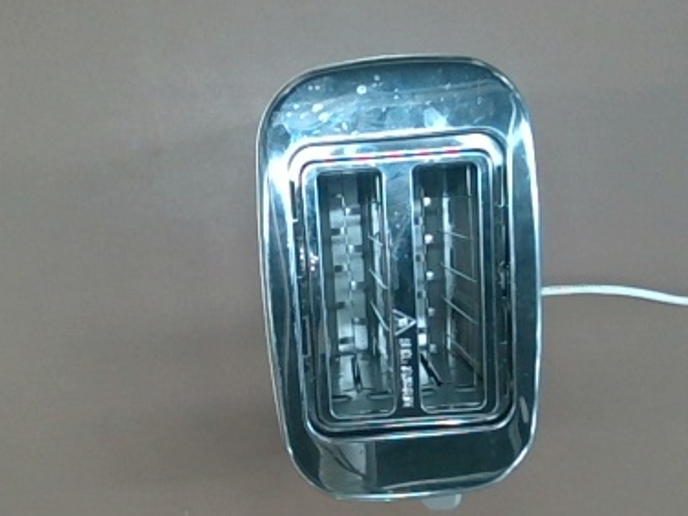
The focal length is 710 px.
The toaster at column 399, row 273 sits 40 cm from the camera.
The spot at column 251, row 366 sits 58 cm from the camera.
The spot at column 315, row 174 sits 39 cm from the camera.
